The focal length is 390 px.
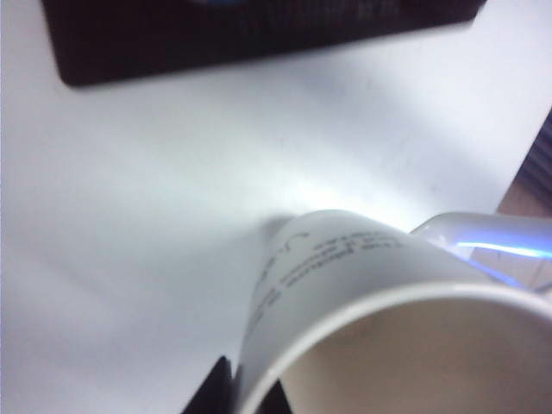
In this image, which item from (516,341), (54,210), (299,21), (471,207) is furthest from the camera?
(471,207)

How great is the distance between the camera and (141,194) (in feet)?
0.656

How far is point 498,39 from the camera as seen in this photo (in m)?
0.261

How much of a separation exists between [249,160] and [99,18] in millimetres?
102

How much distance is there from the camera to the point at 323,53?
22.8cm

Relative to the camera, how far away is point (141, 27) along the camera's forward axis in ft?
0.662

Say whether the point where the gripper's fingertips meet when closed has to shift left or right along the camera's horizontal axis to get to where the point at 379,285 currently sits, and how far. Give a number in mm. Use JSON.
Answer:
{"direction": "right", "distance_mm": 31}

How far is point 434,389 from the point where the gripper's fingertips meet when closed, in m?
0.090

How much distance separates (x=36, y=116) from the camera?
18.9 centimetres

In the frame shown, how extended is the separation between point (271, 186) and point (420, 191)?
0.094m

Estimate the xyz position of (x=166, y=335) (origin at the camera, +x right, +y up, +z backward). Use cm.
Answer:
(-6.0, -6.5, -20.1)

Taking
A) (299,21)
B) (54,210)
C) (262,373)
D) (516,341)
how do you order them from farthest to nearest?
(299,21), (54,210), (516,341), (262,373)

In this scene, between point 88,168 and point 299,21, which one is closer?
point 88,168

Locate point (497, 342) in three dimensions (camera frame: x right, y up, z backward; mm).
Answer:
(72, -46, -133)

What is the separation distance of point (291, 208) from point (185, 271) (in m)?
0.067

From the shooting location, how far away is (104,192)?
0.196 meters

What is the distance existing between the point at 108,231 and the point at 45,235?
0.028m

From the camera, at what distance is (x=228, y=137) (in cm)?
21.2

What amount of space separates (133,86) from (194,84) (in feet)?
0.100

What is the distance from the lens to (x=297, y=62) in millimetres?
224

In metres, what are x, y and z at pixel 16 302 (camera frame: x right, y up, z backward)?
(-0.125, -0.044, -0.184)

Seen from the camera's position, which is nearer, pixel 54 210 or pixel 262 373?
pixel 262 373

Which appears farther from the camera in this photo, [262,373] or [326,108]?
[326,108]

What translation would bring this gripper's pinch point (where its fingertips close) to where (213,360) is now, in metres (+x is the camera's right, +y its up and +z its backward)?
(-0.027, -0.042, -0.112)

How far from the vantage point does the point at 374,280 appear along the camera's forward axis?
9.3cm

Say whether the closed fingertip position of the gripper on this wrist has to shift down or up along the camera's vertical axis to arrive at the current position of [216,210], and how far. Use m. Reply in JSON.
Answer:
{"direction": "up", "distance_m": 0.037}

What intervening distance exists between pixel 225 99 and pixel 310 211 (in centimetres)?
7.8
